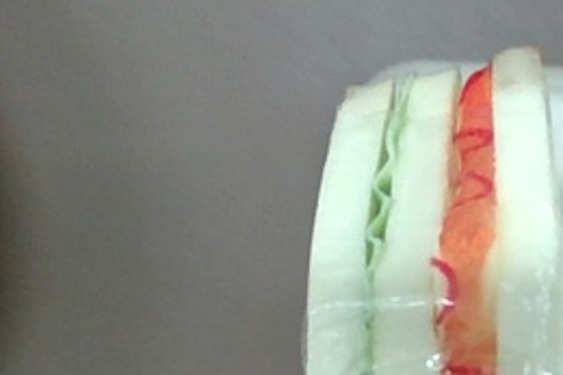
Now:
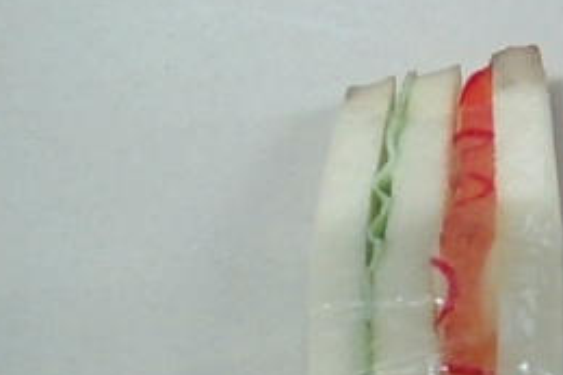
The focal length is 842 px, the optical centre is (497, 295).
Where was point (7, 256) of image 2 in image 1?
hidden
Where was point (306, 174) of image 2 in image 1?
out of view
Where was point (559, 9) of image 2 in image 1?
out of view
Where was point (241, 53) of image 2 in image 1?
out of view
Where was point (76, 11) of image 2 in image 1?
hidden
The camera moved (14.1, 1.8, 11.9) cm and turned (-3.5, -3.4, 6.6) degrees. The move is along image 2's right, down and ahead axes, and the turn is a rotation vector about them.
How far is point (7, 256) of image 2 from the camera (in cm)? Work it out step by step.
In image 1: hidden, so can't triangulate
Depth by eye ≈ 23.5 cm
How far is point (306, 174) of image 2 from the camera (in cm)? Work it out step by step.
In image 1: out of view, so can't triangulate
Depth by eye ≈ 22.5 cm
